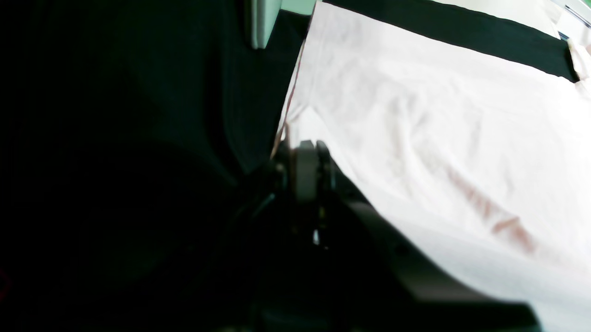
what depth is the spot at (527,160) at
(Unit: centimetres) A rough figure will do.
31
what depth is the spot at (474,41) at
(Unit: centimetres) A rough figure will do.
41
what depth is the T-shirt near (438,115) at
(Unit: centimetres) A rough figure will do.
33
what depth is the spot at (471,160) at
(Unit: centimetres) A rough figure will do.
30
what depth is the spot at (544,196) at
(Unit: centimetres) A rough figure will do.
29
